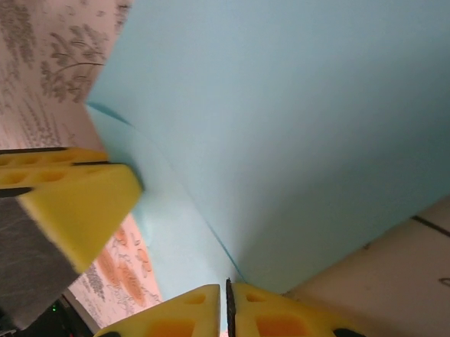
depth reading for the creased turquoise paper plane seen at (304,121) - 6.6 cm
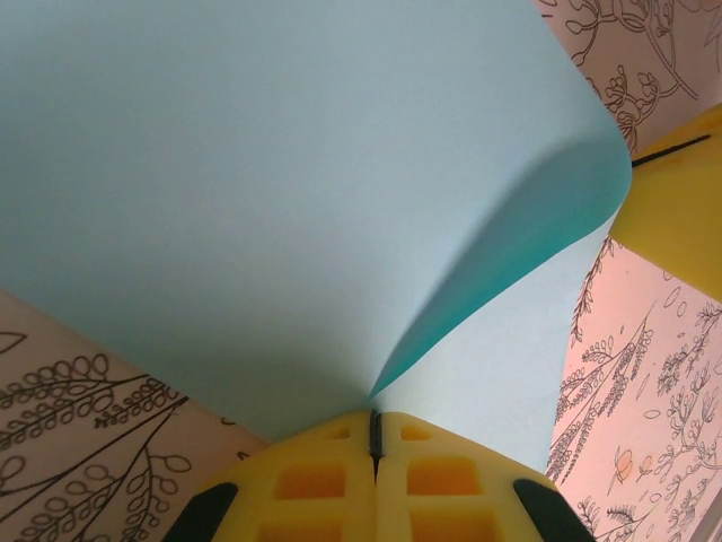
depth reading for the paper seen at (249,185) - 7.0 cm
